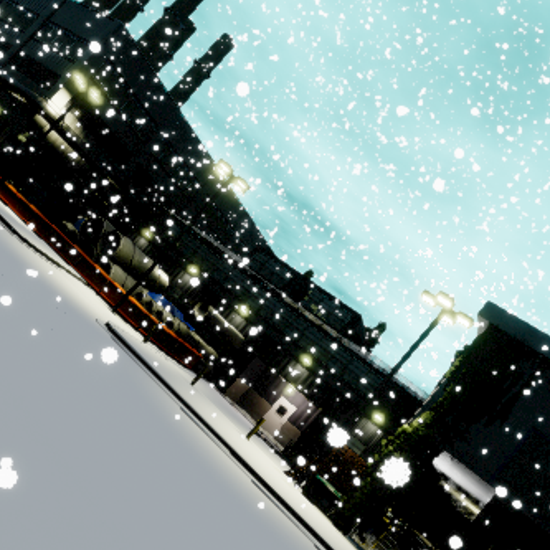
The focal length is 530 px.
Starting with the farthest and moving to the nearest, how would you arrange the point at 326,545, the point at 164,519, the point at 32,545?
the point at 326,545, the point at 164,519, the point at 32,545

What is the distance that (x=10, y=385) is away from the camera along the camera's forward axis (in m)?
8.44

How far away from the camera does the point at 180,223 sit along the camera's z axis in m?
42.9

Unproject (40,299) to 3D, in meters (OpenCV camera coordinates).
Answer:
(-7.58, 0.89, 17.09)

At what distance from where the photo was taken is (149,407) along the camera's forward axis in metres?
14.9

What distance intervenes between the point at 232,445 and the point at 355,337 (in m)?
22.0

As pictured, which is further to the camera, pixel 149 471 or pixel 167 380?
pixel 167 380

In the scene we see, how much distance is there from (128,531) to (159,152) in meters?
44.2

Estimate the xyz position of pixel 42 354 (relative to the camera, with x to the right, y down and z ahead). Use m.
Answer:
(-5.15, 1.80, 11.51)

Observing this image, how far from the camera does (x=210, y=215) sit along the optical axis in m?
56.0

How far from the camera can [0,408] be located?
24.2 feet

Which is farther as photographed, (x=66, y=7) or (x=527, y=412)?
(x=66, y=7)

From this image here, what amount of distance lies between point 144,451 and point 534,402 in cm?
1545

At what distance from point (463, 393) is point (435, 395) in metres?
1.08

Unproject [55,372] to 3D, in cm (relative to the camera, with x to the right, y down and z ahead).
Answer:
(-467, 211, 1101)

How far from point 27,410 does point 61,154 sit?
37486 mm

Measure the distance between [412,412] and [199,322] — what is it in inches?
639

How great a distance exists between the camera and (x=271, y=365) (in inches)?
1344

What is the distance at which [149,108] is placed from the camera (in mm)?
45228

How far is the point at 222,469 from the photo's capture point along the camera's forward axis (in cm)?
1464

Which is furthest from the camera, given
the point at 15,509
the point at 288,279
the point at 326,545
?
the point at 288,279

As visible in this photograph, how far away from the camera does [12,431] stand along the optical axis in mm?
6951

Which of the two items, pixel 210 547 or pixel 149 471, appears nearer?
pixel 210 547
